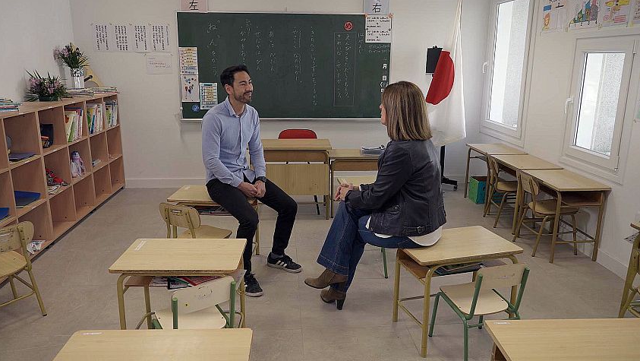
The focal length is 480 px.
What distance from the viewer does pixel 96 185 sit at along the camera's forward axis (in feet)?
19.2

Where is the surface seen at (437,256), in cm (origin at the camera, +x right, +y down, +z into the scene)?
(65, 42, 266)

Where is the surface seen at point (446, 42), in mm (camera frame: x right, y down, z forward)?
(1590, -1745, 6054)

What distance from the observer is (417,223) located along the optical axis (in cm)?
280

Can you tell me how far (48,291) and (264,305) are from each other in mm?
1647

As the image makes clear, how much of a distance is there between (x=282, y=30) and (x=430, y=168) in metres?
3.87

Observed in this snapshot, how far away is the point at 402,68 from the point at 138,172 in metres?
3.78

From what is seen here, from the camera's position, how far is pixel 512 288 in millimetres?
2829

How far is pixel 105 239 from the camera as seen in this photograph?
456 cm

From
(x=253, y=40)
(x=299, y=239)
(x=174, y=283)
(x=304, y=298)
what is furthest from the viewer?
(x=253, y=40)

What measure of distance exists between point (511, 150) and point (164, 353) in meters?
4.76

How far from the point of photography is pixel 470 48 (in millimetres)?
6314

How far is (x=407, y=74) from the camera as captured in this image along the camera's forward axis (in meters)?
6.32

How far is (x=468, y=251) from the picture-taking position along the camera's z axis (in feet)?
8.90

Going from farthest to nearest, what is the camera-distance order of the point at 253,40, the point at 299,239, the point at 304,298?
the point at 253,40 → the point at 299,239 → the point at 304,298

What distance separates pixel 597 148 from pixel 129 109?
5.34 meters

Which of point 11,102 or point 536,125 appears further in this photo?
point 536,125

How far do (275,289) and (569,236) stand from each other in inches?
114

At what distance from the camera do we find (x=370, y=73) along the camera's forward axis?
625 centimetres

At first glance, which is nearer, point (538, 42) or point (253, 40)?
point (538, 42)

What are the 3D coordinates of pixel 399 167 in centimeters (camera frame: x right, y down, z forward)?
(46, -7, 278)

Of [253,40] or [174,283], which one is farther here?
[253,40]

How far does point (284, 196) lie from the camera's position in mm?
3892
